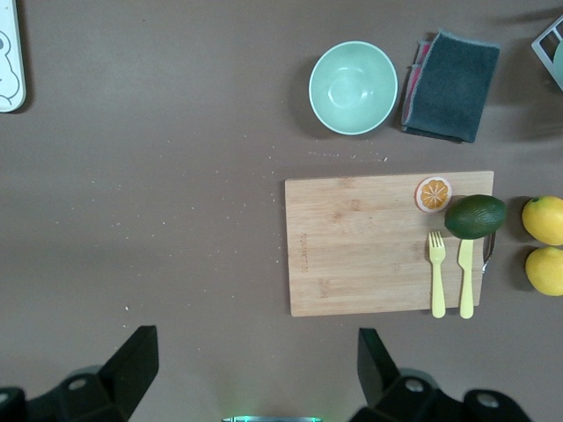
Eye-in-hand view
Give me the direct distance from the surface at (x=476, y=343) to the surface at (x=283, y=290). Report lengths in centimeters. Roughly is fine. Answer in JSON. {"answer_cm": 37}
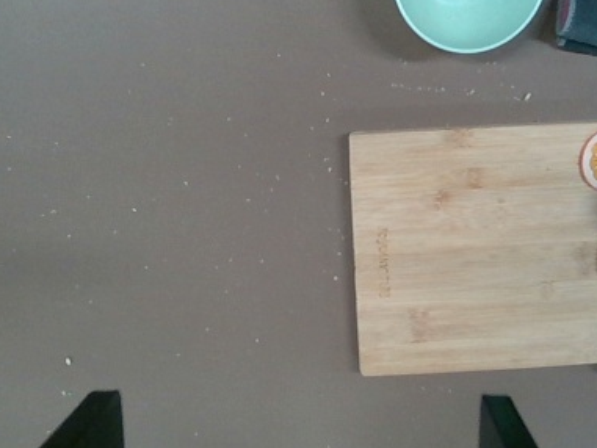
Give me the direct distance from the surface at (x=276, y=108) to the surface at (x=593, y=19). Report lengths in centimeters. Roughly is fine. Answer in JSON. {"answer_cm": 28}
